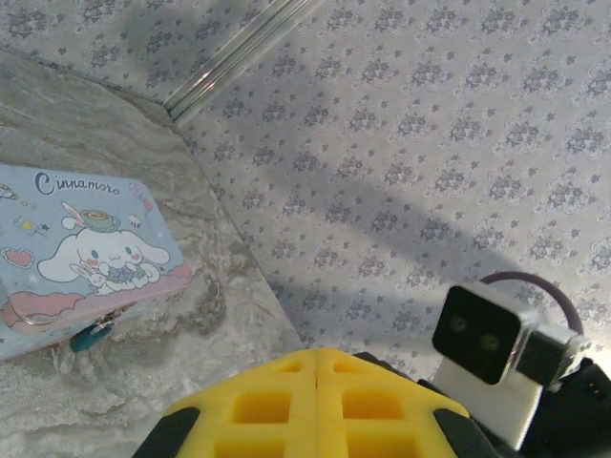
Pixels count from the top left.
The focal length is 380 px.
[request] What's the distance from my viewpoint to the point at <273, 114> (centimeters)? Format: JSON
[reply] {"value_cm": 72.2}
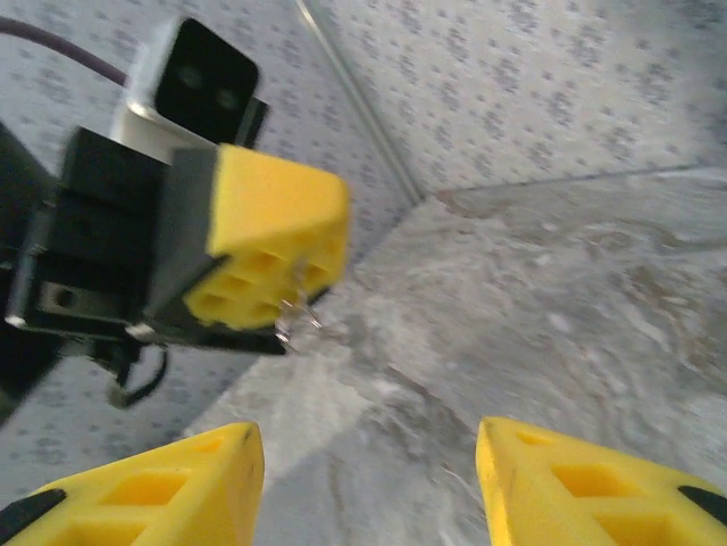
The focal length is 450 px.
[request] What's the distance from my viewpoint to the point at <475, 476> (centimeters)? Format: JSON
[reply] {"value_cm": 34.9}
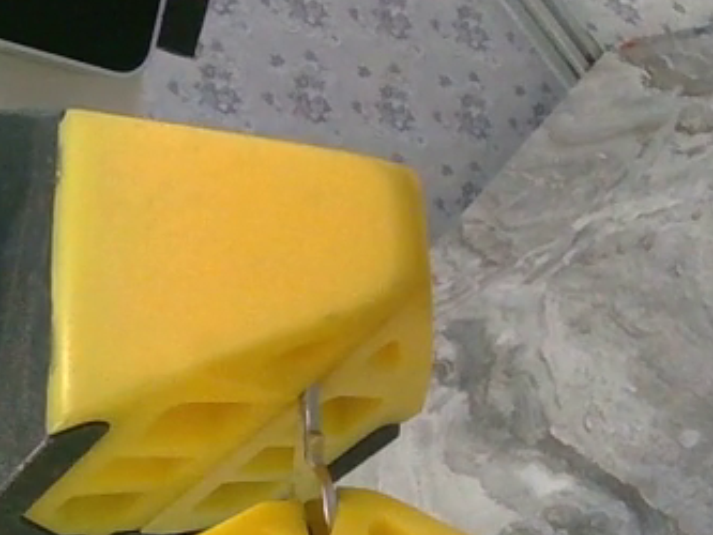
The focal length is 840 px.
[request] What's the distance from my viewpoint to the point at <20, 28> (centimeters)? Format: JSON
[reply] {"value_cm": 14.2}
